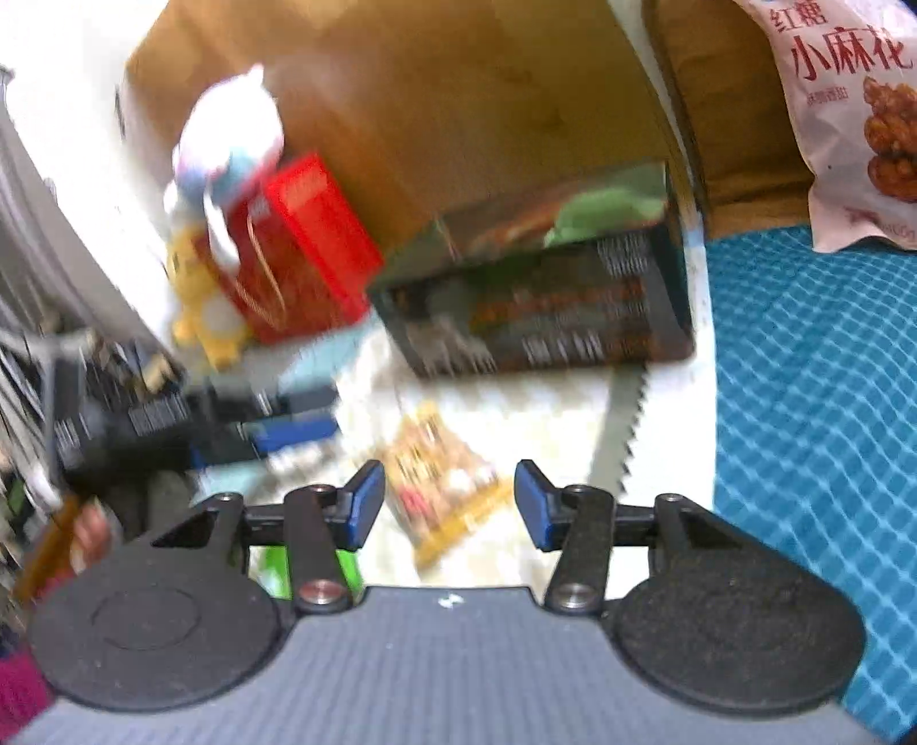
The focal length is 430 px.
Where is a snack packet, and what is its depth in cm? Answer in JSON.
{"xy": [444, 490], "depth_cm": 21.5}
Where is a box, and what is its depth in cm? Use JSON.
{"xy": [571, 273], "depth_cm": 21.0}
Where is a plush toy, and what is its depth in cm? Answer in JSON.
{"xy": [230, 143], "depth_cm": 35.5}
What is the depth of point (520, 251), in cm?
21.7
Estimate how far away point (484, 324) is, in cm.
26.0
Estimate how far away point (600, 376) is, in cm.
24.1
